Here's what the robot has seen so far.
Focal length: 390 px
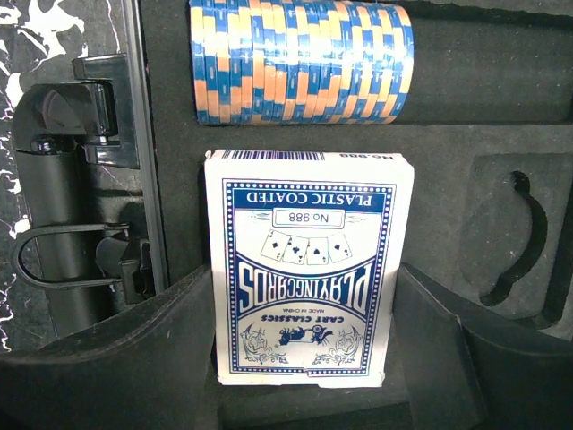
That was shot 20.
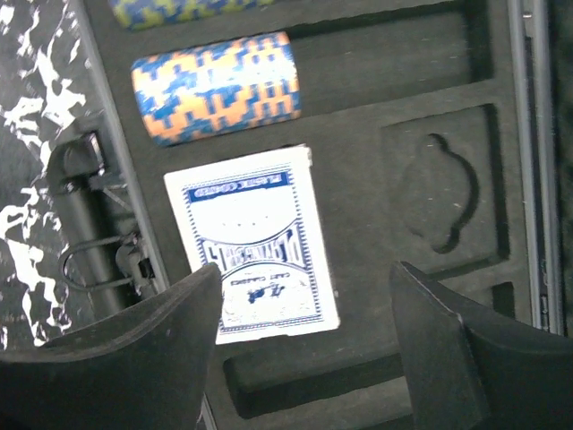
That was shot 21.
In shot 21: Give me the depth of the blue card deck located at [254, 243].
Somewhere near 19.1 cm.
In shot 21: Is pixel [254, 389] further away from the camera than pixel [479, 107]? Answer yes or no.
Yes
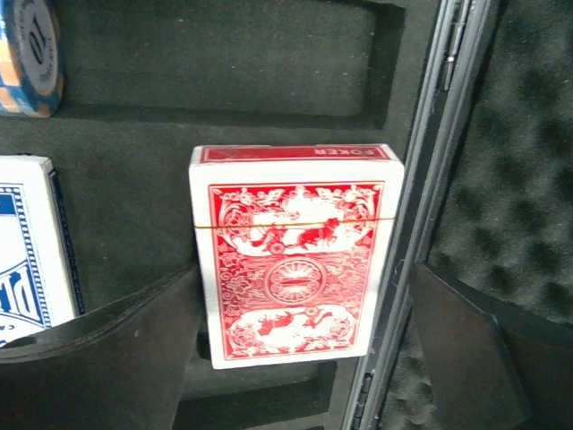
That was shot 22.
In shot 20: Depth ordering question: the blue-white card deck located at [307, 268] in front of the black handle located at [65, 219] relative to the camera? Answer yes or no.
Yes
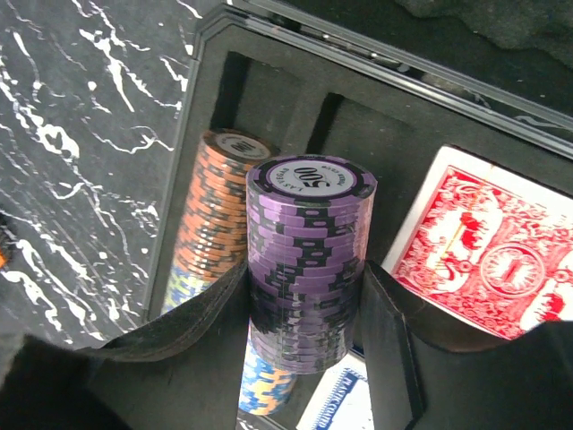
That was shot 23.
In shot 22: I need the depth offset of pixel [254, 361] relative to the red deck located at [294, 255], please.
My estimate is 2.4 cm.
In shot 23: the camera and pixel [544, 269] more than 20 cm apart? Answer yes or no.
No
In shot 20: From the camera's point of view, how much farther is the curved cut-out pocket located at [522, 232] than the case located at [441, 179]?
Close to 4.2 cm.
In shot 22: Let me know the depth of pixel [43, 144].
Roughly 11.7 cm from the viewpoint.
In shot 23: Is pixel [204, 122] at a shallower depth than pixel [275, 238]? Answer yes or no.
No
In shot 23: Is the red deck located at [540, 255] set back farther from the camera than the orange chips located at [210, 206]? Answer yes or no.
No
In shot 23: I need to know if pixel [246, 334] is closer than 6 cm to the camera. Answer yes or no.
No
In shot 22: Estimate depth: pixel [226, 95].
Pixel [226, 95] sits about 14.1 cm away.
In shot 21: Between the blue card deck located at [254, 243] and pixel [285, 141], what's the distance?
My estimate is 5.2 cm.
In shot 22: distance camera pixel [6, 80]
Approximately 9.4 cm.
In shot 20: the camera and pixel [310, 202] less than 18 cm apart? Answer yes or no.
Yes
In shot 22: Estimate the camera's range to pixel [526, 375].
6.7 cm.
